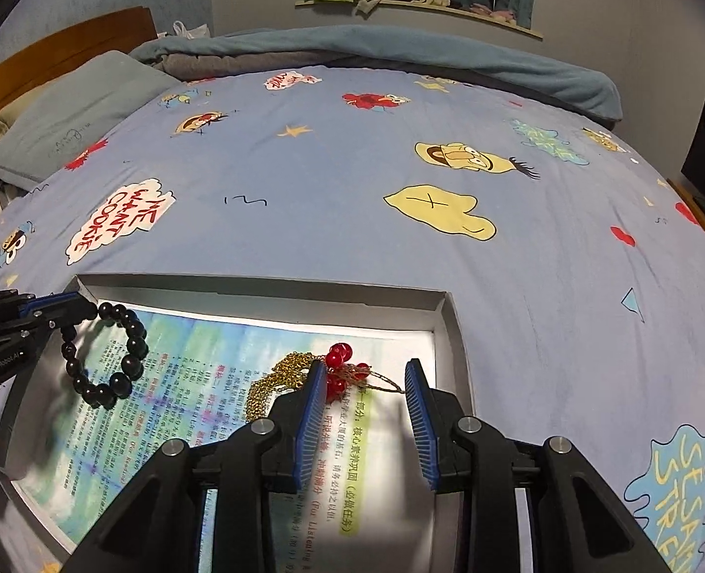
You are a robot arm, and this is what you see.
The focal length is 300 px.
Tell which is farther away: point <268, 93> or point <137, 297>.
Point <268, 93>
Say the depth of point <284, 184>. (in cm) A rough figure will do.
29 cm
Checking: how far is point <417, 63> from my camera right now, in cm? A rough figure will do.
72 cm
